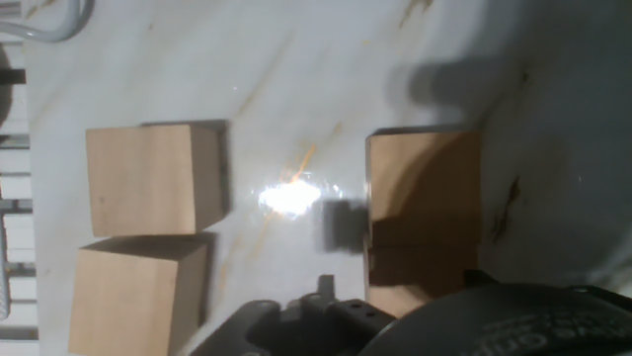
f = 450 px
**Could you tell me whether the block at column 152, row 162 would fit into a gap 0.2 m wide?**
yep

